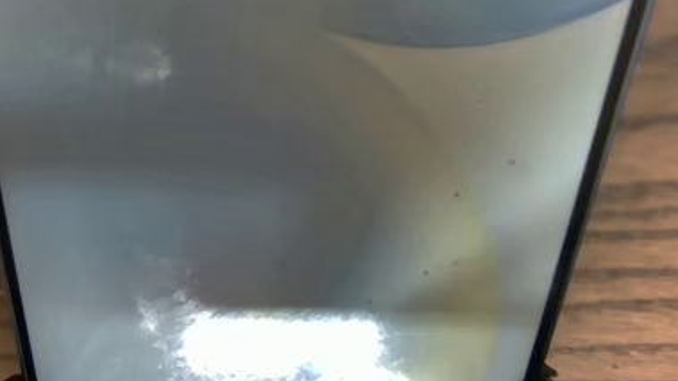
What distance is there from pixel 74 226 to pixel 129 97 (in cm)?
1.8

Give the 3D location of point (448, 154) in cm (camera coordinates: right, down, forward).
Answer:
(1.2, -0.4, 7.0)

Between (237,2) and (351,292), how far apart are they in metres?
0.04

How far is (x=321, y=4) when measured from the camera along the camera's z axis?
6.2 cm

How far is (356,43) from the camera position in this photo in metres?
0.06

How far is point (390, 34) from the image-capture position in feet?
0.21

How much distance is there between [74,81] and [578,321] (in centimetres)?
8.6

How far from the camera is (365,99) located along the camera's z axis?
66 millimetres

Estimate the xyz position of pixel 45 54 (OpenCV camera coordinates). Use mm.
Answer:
(-32, -15, 60)

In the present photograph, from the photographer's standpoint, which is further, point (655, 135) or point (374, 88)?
point (655, 135)

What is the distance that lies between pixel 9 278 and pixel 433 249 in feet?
0.18

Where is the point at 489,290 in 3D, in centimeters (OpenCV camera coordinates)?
(1.9, 1.3, 7.9)

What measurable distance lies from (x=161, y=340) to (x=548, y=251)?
0.05 m

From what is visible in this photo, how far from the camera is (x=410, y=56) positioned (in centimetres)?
6.5

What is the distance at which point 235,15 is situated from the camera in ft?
0.20

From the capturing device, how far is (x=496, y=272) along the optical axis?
0.255ft

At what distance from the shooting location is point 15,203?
6.6 centimetres

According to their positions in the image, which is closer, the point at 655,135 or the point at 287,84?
the point at 287,84

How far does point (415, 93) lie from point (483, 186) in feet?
0.05

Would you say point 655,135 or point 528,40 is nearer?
point 528,40

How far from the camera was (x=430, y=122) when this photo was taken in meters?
0.07
